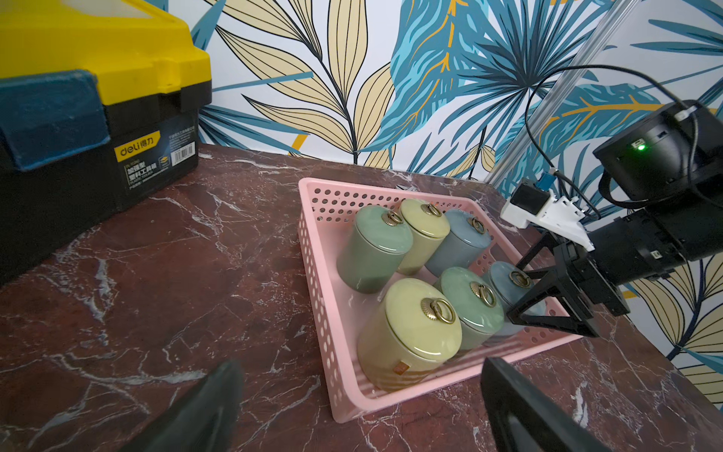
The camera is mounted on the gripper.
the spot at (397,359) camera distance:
22.9 centimetres
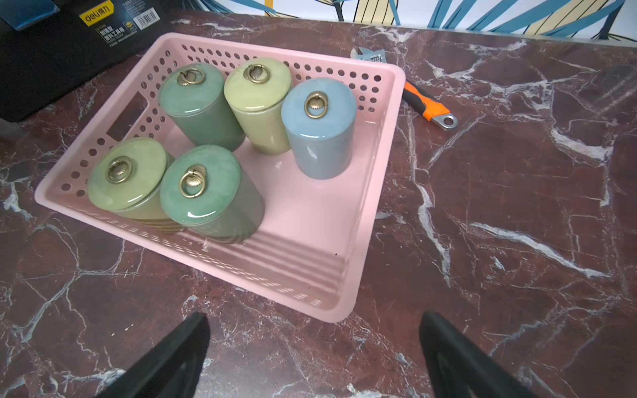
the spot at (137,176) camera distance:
21.4 centimetres
